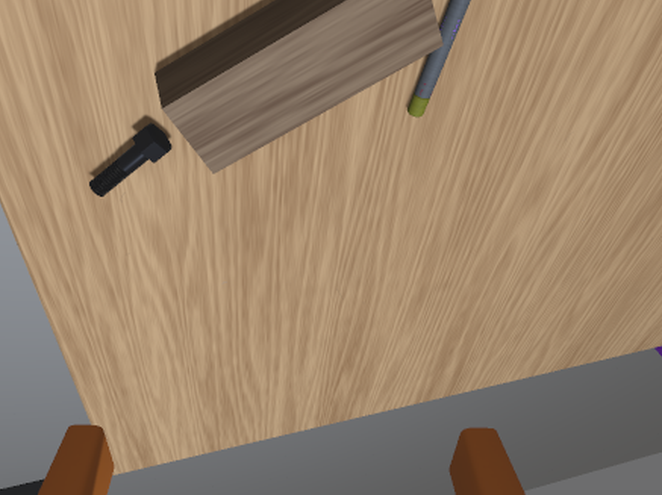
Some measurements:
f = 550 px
**What's the approach-axis offset to the block from the fingertips?**
I'd say 202mm.

**How far is the block laterally from where the fingertips are?**
Should be 10mm right.

**If I wanted my jaws lined up with the bolt, how far would I slide sideways?**
Best guess: 84mm left.

**For alignment with the spot at pixel (173, 18), what lateral step should the arm take?**
From here, 55mm left.

**Is the spot at pixel (97, 382) to your left, gripper-wise?**
yes

**Teleop check — nudging the hand 100mm forward, would it still be short of the spot at pixel (173, 18)?**
yes

